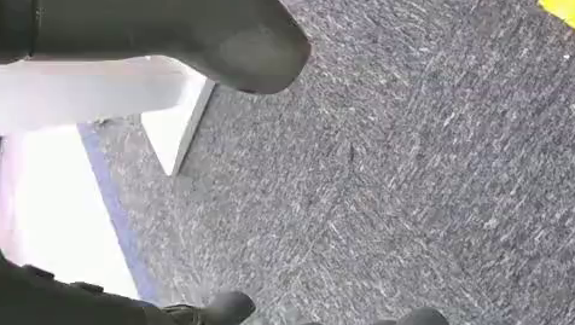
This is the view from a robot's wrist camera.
Answer this for the image: point [180, 231] closer to the camera than point [417, 300]?
a: No
b: Yes
Answer:
a
I'm trying to figure out if point [285, 212] or point [497, 314] is closer to the camera. Which?
a: point [285, 212]
b: point [497, 314]
Answer:
b
Tell me how far into the scene point [478, 125] sits, measured from the camera.
a: 45.1cm
b: 69.1cm
c: 105.6cm
d: 29.5cm
Answer:
b
whether point [238, 169] is farther from the viewer than point [523, 202]
a: No
b: Yes
Answer:
b
How far off is point [238, 169] from point [285, 212]?
a: 75.8cm
b: 37.6cm
c: 18.7cm
d: 152.8cm
Answer:
c
Can you estimate how far point [180, 231] is from point [523, 202]?
a: 235.4cm
b: 146.3cm
c: 91.0cm
Answer:
c
